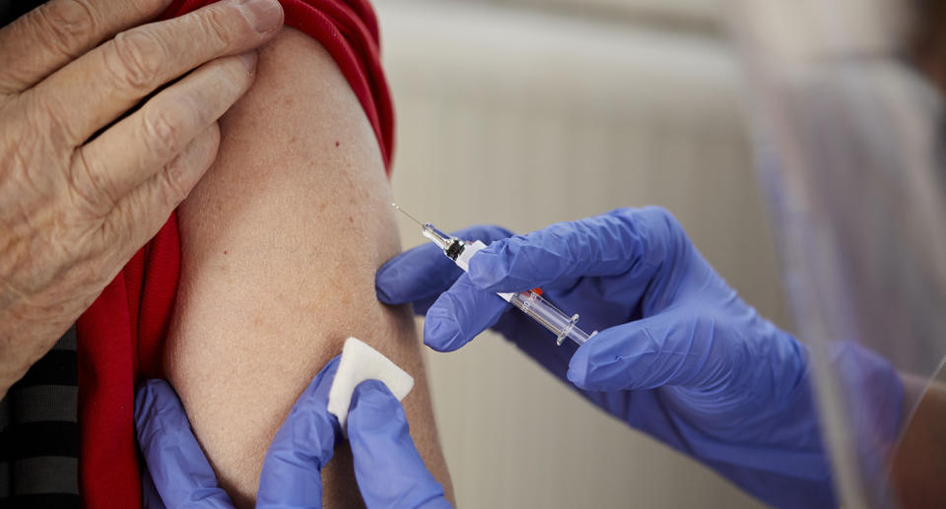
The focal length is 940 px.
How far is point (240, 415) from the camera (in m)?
0.351
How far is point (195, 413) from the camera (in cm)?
35.8
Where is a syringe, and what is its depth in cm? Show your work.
Pixel: (517, 299)
Edge pixels: (393, 203), (584, 341)
Size in pixels = √((584 - 393)² + (341 - 203)²) = 236 px
Physical size ≈ 9.9 cm
Depth = focal length · physical size / size in pixels = 940 · 9.9 / 236 = 39.4 cm
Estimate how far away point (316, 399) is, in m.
0.342
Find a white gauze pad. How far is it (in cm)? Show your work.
Pixel: (360, 372)
Edge pixels: (328, 397), (391, 361)
Size in pixels = √((391 - 328)² + (397 - 361)²) = 73 px
Physical size ≈ 2.7 cm
Depth = focal length · physical size / size in pixels = 940 · 2.7 / 73 = 34.8 cm
